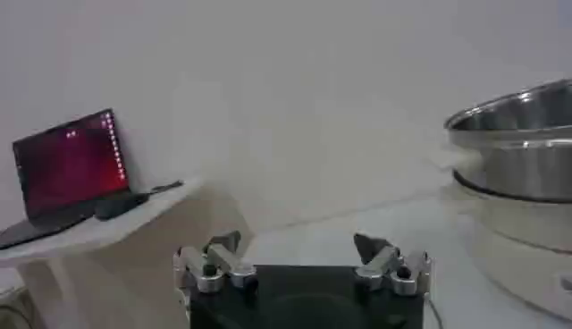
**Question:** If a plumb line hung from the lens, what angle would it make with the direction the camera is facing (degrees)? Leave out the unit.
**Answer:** 79

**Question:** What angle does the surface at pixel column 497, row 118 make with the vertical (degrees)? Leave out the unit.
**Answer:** 16

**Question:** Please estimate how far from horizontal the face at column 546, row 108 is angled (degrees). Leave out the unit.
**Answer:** 78

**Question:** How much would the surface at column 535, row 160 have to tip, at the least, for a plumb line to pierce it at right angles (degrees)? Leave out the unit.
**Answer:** 89

